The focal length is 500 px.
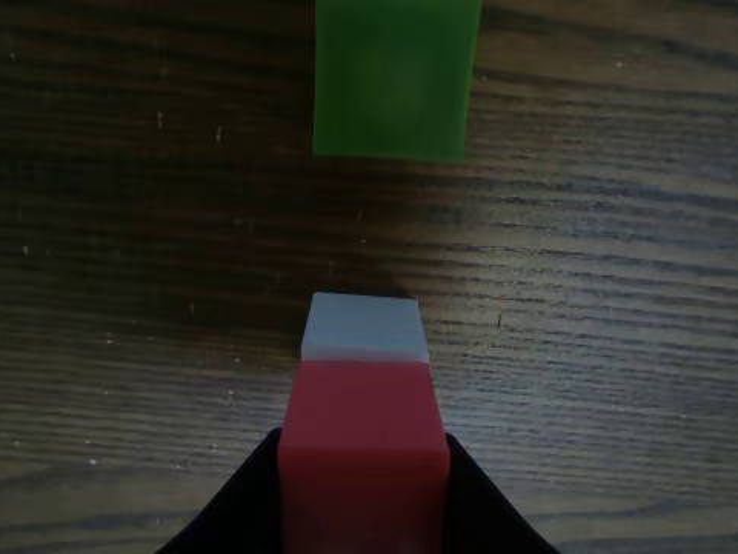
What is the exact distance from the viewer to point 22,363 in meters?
0.13

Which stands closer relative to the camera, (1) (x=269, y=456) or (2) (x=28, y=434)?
(1) (x=269, y=456)

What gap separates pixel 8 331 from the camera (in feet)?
0.41

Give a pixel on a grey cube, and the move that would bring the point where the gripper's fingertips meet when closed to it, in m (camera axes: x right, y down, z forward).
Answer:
[363,327], offset (0.001, -0.025, 0.013)

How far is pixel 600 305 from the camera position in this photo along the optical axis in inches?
4.93

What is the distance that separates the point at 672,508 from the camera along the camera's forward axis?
0.489 ft

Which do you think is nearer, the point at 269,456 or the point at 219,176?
the point at 269,456

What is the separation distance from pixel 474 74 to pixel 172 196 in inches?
2.84

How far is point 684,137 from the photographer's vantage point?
11.1 centimetres

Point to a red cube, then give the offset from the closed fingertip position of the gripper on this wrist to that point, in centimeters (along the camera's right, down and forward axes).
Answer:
(363, 416), offset (0.2, -1.3, -1.4)

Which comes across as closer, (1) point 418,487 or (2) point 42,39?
(1) point 418,487

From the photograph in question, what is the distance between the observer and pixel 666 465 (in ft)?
0.47

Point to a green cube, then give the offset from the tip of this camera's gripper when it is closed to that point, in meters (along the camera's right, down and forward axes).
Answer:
(395, 77), offset (0.007, -0.069, -0.014)

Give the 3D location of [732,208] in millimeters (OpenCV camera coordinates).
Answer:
(84, -16, 117)

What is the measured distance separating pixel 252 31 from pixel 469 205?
0.06m

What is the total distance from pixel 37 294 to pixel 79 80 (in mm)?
54

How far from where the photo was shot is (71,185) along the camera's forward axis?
4.42 inches

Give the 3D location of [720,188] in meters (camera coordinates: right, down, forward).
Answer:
(0.080, -0.020, 0.115)

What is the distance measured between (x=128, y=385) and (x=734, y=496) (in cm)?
17.6

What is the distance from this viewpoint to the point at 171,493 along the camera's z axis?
14.5 cm
